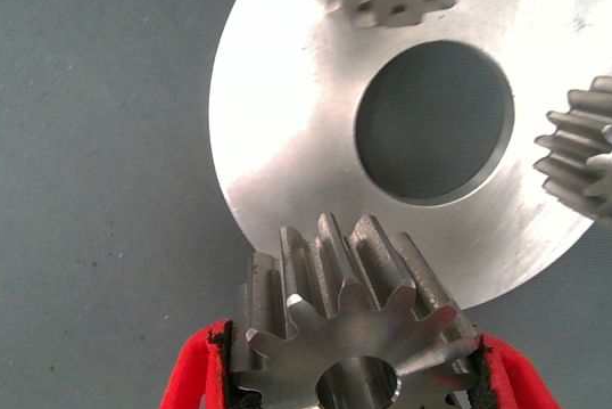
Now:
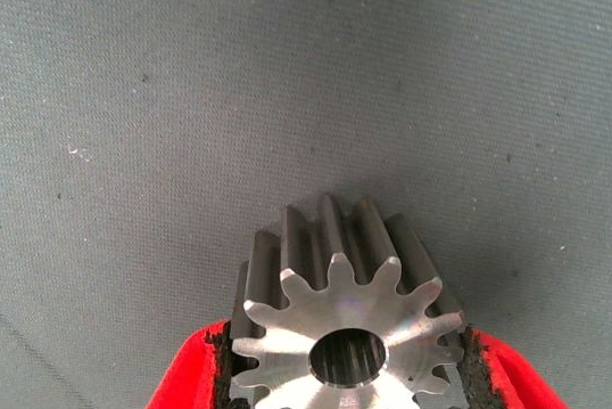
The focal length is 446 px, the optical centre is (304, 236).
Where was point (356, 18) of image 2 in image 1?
out of view
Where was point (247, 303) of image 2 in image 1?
on the gripper
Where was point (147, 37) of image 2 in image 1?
out of view
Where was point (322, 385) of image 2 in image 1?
moved
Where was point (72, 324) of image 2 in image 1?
out of view
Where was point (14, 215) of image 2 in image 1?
out of view
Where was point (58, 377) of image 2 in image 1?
out of view
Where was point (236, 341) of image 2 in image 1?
on the gripper
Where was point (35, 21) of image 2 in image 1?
out of view
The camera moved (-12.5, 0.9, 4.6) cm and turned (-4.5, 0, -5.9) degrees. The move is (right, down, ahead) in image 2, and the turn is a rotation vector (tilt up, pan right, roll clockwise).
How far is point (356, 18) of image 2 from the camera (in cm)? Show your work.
In image 1: out of view, so can't triangulate
Estimated depth ≈ 8.9 cm
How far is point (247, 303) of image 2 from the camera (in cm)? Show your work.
In image 1: it moves with the camera, so can't triangulate
Estimated depth ≈ 8.1 cm
